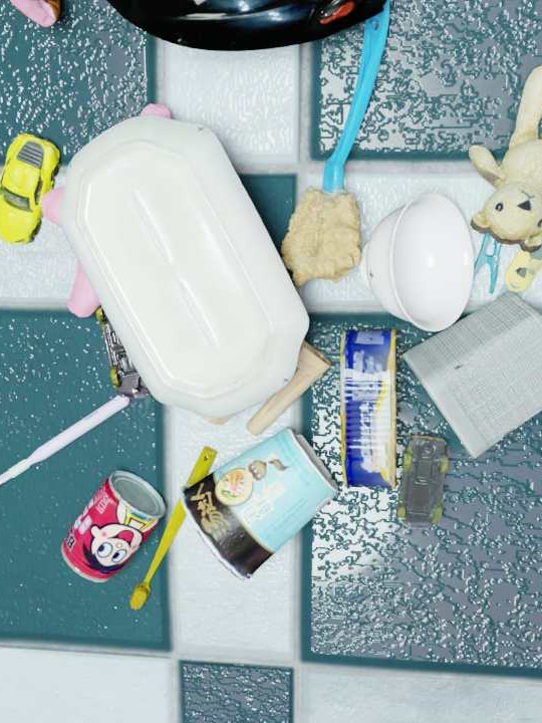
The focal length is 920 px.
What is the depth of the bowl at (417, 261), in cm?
80.5
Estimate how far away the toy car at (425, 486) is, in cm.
86.9
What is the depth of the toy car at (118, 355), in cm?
87.7
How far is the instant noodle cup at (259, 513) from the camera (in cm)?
86.2
